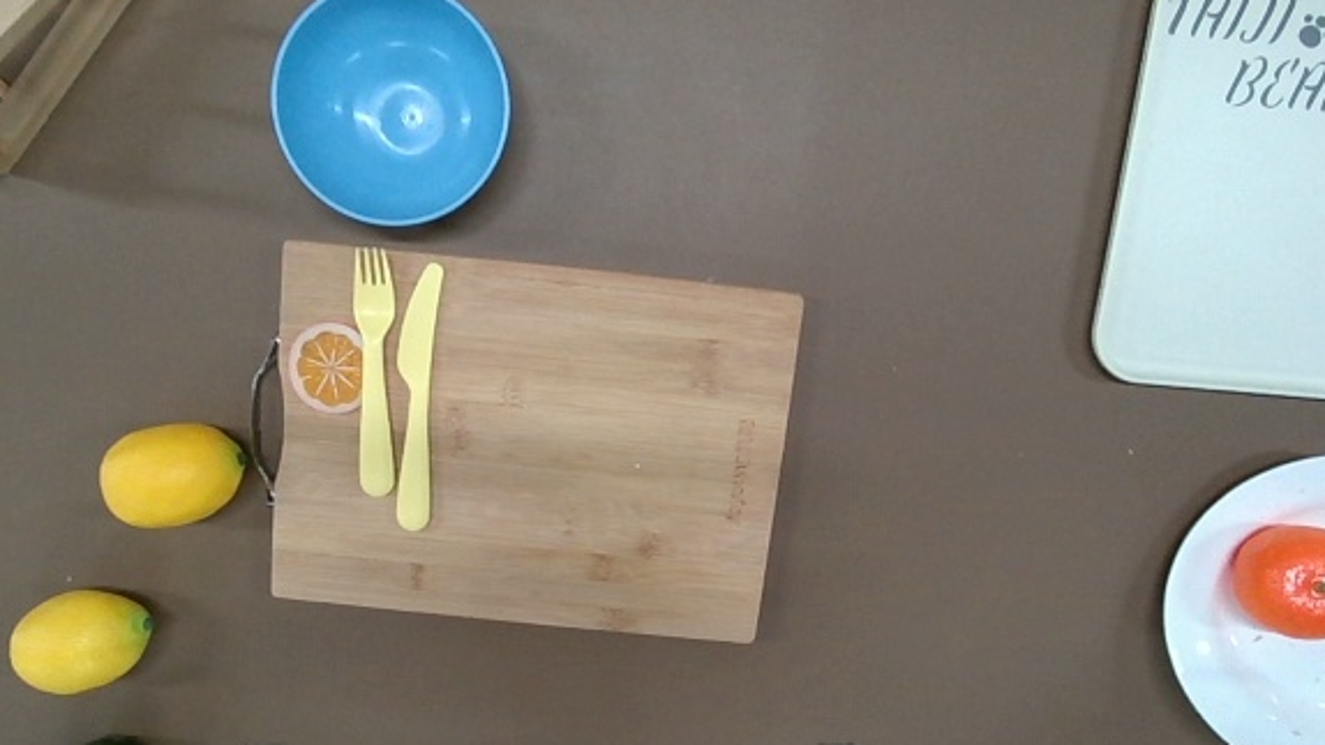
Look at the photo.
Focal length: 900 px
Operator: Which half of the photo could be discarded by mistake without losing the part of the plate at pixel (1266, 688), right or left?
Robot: left
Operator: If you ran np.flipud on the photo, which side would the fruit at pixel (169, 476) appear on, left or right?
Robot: left
